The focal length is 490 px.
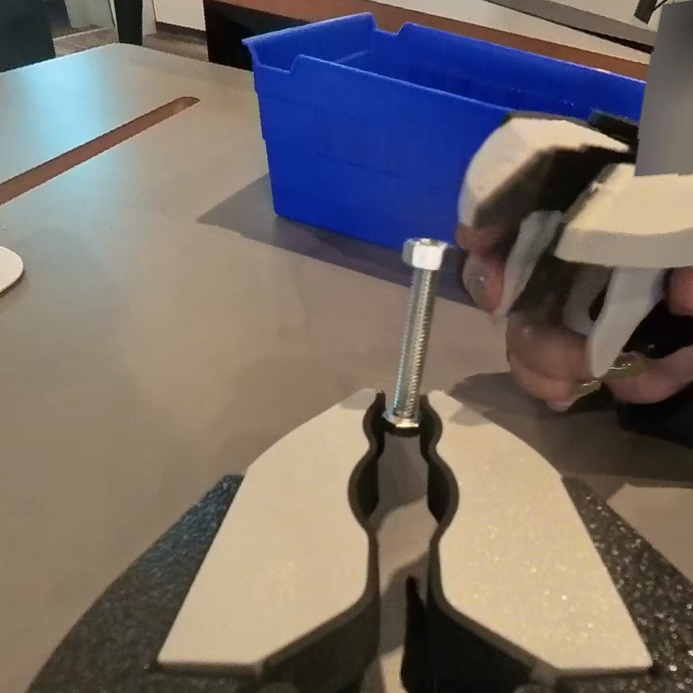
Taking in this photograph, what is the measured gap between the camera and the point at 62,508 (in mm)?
184

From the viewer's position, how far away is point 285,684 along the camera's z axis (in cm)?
5.9

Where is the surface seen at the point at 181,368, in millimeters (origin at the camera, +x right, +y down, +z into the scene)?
(-79, 15, 251)

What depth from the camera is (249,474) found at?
0.314 ft

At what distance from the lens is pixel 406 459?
214mm

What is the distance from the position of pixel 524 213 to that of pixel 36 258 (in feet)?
0.961

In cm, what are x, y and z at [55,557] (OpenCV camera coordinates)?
(-9.8, 7.4, 16.9)

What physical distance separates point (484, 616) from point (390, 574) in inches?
4.60

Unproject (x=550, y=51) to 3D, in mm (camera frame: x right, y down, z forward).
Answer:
(246, -337, 629)

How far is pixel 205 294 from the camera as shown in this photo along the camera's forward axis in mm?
305

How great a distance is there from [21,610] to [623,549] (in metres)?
0.176

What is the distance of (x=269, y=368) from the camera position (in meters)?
0.256

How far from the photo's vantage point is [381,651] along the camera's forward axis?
0.146m

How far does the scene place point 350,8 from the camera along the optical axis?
25.87 inches

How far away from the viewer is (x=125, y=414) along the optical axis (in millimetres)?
225
